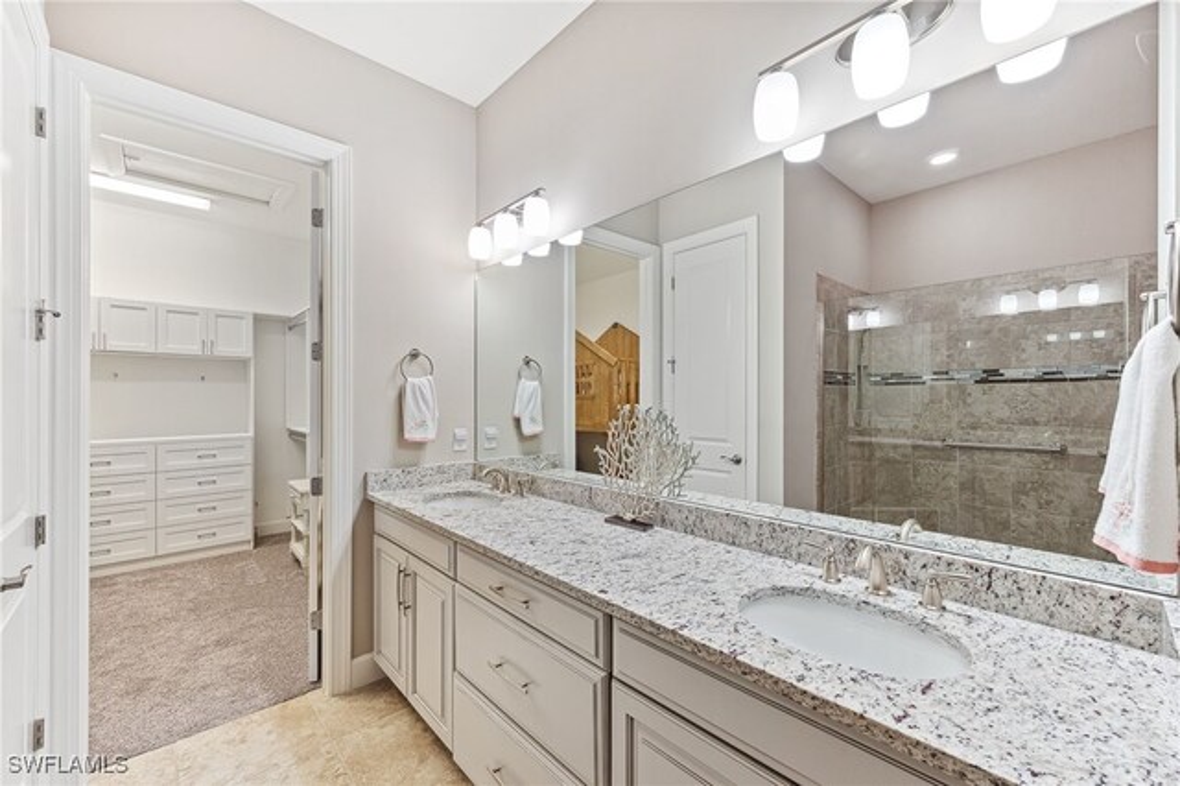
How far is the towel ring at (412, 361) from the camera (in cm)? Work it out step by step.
Edge pixels: (397, 366), (434, 366)
True size ≈ 17.6 cm
Apparent size = 434 - 397 = 37 px
Focal length ≈ 490 px
Depth = focal length * true size / apparent size = 490 * 17.6 / 37 = 233.1 cm
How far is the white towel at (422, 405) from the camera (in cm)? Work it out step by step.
Edge pixels: (418, 376), (421, 443)
True size ≈ 31.5 cm
Apparent size = sqrt((421 - 418)^2 + (443 - 376)^2) = 67 px
Depth = focal length * true size / apparent size = 490 * 31.5 / 67 = 230.4 cm
